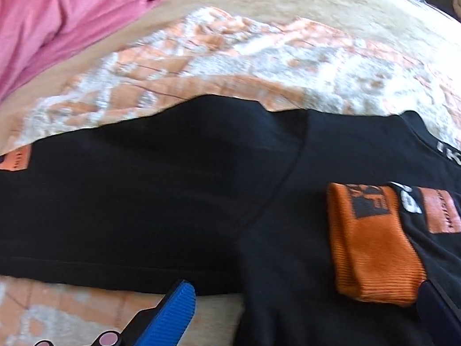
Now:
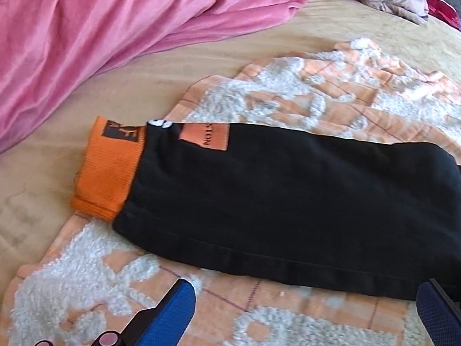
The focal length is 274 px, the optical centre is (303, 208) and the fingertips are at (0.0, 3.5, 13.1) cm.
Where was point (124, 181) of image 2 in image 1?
out of view
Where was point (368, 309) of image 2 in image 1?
[112, 304]
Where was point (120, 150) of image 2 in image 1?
out of view
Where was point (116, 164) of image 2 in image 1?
out of view
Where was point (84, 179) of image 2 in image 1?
out of view
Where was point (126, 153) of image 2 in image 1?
out of view
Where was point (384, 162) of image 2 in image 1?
[146, 134]
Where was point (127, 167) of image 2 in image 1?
out of view
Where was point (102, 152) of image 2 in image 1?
out of view
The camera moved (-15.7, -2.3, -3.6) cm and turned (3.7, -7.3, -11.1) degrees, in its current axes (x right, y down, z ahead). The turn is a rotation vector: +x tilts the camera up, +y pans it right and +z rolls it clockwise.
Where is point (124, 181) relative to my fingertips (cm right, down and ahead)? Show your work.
In image 1: out of view, so can't triangulate
Depth ≈ 16.9 cm
Right of the camera ≈ -13.2 cm
Down from the camera ≈ -2.0 cm
From the fingertips = (right, down, depth) - fingertips = (-13.2, -2.0, 16.9) - (0.0, 3.5, 13.1) = (-13.2, -5.5, 3.8) cm
Is that point where the fingertips would close? no
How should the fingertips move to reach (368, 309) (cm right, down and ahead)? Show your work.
In image 1: (112, 304)
Lens distortion: too large to triangulate
Depth ≈ 17.9 cm
Right of the camera ≈ 4.5 cm
Down from the camera ≈ 7.1 cm
From the fingertips = (right, down, depth) - fingertips = (4.5, 7.1, 17.9) - (0.0, 3.5, 13.1) = (4.5, 3.6, 4.8) cm
Is that point where the fingertips would close? no
